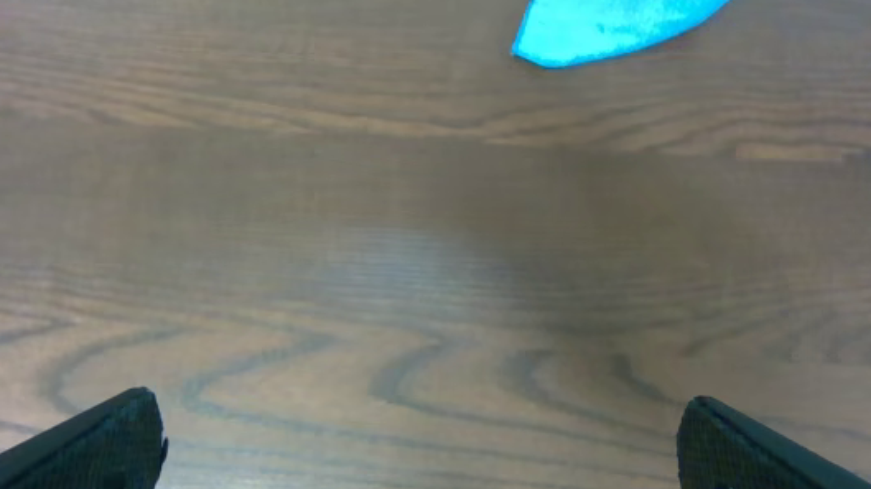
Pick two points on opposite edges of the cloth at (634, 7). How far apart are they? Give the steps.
Actual size ≈ 18.0 cm
Edges: (529, 7), (720, 7)
Apparent size = 720 − 529 = 191 px
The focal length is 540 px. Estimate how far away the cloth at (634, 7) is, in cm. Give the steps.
Depth = focal length × actual size ÷ apparent size = 540 × 18.0 ÷ 191 = 50.9 cm
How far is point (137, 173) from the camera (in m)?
0.442
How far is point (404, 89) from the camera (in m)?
0.487
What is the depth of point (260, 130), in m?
0.463
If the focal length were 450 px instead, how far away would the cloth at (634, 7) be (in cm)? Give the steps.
Depth = focal length × actual size ÷ apparent size = 450 × 18.0 ÷ 191 = 42.4 cm
